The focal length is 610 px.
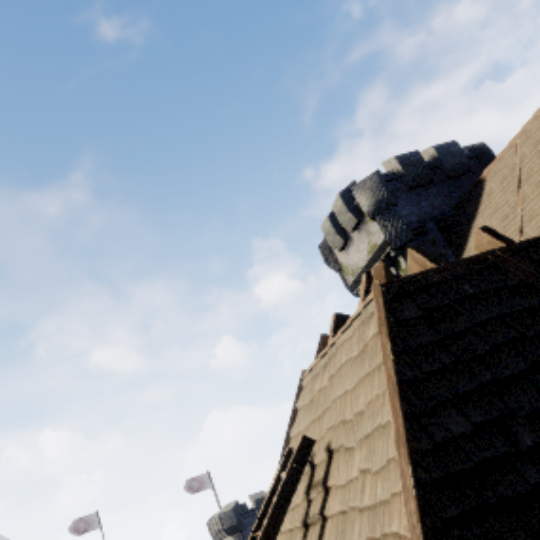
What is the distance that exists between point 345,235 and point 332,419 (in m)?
27.6

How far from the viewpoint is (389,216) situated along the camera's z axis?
99.3 ft

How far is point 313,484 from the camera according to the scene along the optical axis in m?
6.79

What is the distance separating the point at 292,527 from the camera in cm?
728

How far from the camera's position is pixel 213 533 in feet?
186

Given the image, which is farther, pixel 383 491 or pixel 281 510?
pixel 281 510

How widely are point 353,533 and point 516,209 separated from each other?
72.5 feet

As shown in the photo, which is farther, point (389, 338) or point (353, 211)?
point (353, 211)

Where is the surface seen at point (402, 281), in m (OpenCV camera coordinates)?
(1.23, 0.10, 6.24)

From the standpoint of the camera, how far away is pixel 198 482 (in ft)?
194

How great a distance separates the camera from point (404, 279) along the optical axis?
627 centimetres

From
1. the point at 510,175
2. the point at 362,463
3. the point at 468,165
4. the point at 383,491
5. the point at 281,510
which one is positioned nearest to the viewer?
the point at 383,491

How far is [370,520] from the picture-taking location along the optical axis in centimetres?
487

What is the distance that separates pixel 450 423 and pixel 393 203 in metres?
26.1

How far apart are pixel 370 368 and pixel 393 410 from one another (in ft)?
3.14

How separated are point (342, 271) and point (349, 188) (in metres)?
5.34

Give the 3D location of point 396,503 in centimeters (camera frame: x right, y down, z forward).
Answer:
(82, 160, 448)

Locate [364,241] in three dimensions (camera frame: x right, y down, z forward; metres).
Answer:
(4.56, -1.50, 32.45)

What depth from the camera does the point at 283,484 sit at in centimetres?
634

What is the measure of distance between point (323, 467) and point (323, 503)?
0.45 m

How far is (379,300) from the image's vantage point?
5.99m

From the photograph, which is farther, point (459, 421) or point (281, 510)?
point (281, 510)

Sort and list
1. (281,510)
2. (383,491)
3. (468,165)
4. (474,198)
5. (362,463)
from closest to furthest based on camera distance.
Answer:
1. (383,491)
2. (362,463)
3. (281,510)
4. (474,198)
5. (468,165)
